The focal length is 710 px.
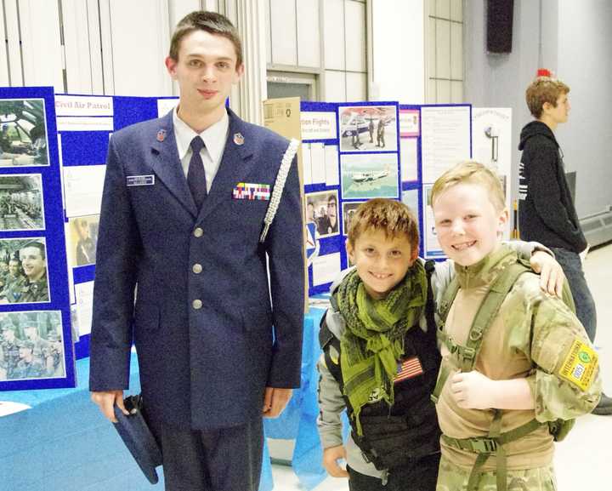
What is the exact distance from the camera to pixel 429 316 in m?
1.57

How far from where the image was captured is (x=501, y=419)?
1.33 meters

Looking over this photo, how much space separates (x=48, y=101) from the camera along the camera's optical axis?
2.05 m

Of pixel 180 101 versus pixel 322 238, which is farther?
pixel 322 238

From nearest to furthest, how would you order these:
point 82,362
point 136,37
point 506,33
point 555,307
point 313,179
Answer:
point 555,307
point 82,362
point 313,179
point 136,37
point 506,33

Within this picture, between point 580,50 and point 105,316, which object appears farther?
point 580,50

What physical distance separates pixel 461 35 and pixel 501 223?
299 inches

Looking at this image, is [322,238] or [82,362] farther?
[322,238]

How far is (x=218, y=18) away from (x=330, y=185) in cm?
165

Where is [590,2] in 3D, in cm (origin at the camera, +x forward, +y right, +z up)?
(974, 393, 336)

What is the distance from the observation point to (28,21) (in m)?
3.37

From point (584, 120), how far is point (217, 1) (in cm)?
690

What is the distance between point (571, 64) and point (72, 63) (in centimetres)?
744

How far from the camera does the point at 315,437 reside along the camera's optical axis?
9.77ft

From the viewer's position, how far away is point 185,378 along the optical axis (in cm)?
158

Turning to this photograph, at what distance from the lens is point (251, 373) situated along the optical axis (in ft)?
5.28

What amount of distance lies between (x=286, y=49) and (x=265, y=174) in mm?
4410

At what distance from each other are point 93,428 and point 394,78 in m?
5.51

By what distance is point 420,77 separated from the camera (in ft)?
23.9

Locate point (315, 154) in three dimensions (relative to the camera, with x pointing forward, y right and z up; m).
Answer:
(3.07, 0.04, 0.40)

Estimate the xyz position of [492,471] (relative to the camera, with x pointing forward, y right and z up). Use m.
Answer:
(1.35, 0.36, -0.43)

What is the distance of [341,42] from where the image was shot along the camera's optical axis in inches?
255

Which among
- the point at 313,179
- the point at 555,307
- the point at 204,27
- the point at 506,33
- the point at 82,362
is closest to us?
the point at 555,307
